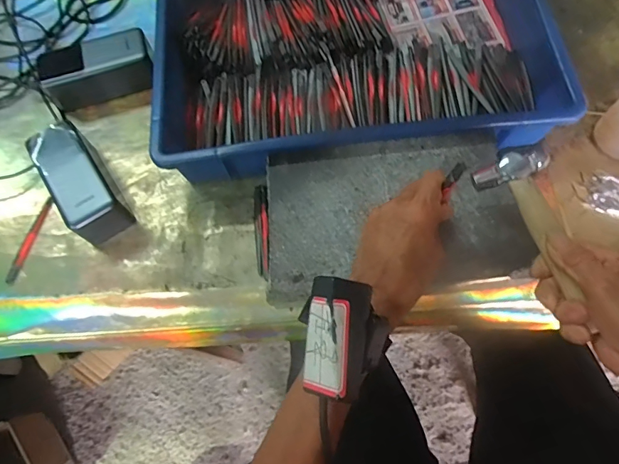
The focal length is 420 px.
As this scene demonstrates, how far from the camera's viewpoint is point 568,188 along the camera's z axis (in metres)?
0.454

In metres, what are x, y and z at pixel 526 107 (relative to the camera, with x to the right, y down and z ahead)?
(0.239, -0.138, 0.463)

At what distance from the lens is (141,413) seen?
88.9 centimetres

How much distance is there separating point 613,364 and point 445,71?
324 millimetres

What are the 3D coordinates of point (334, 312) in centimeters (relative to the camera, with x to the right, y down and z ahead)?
(1.4, 4.7, 24.2)

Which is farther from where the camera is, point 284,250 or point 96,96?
point 96,96

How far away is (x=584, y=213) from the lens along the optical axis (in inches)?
17.52

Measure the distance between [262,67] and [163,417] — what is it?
748 mm

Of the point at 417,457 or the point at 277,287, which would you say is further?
the point at 417,457

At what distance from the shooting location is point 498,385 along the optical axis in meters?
0.473

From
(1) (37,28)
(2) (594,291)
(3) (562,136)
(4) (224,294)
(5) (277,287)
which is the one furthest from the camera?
(1) (37,28)

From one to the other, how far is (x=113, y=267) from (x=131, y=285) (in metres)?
0.030

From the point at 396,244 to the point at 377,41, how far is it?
32.4cm

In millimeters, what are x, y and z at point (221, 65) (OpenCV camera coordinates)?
(-102, -193, 487)

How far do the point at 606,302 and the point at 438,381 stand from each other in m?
0.681

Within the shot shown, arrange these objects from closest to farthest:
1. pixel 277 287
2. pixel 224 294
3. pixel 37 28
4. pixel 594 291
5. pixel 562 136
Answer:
pixel 594 291, pixel 277 287, pixel 224 294, pixel 562 136, pixel 37 28

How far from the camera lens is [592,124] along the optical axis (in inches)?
18.68

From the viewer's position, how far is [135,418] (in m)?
0.887

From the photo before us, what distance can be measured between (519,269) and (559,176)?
0.155 meters

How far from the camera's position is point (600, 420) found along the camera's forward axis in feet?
1.371

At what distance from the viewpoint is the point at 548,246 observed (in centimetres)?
32.2

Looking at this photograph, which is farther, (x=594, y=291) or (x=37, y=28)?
(x=37, y=28)

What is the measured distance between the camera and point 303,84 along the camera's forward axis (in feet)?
1.560
